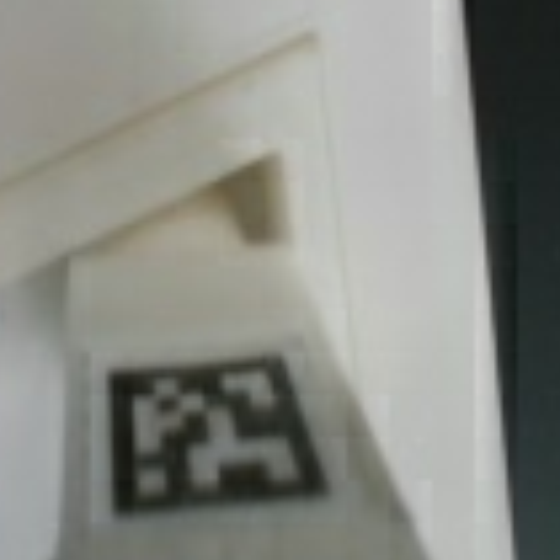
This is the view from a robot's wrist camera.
how much farther the point at 29,520 is than the point at 386,157 (mm): 26
how much farther the point at 450,301 is than the point at 141,466 (mm): 51
depth reading for the point at 488,525 (mm): 136
the point at 141,466 / the point at 488,525 distance (mm): 74
the point at 109,237 camera distance (mm): 118
depth of the point at 397,248 (mm): 125
